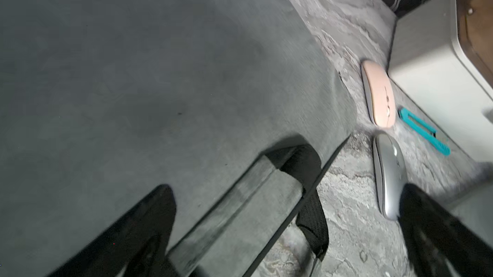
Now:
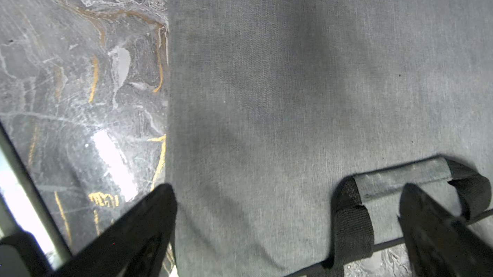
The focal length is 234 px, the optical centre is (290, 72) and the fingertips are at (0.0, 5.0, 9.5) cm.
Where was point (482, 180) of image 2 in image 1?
[304, 149]
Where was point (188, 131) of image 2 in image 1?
out of view
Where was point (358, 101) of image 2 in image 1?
[136, 176]
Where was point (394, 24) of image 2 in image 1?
[149, 65]
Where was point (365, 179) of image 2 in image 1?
[185, 244]
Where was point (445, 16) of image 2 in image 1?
[211, 24]
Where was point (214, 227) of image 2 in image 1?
out of view
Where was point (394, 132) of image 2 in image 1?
[200, 171]
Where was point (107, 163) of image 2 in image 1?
out of view
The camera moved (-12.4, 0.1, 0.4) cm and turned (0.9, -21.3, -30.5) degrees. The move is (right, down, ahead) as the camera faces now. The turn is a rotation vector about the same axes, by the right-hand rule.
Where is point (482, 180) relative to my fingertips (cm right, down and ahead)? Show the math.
Same point in image 1: (304, 149)
Lens distortion: small
With the camera's turn undone = (304, 149) rotated by (-0.9, 21.3, 30.5) degrees = (346, 178)
Disparity in x = 346 − 482 = -136 px
Pixels from centre = 346 − 290 = 56 px
Depth = (focal length × move right − pixels from centre × move ahead) / disparity = (234 × (-12.4) − 56 × 0.4) / (-136) = (-2901.6 − 22.4) / (-136) = -2924 / (-136) = 21.5 cm
Right of the camera ≈ 17.7 cm
Down from the camera ≈ 9.4 cm
From the fingertips = (right, down, depth) − fingertips = (17.7, 9.4, 21.5) − (0.0, 5.0, 9.5) = (17.7, 4.4, 12.0) cm
Between the fingers? no
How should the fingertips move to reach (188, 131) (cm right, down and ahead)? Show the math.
Same point in image 1: out of view, so can't triangulate
Depth ≈ 16.2 cm
Right of the camera ≈ -7.1 cm
Down from the camera ≈ 3.8 cm
From the fingertips = (right, down, depth) − fingertips = (-7.1, 3.8, 16.2) − (0.0, 5.0, 9.5) = (-7.1, -1.2, 6.7) cm
Between the fingers? no
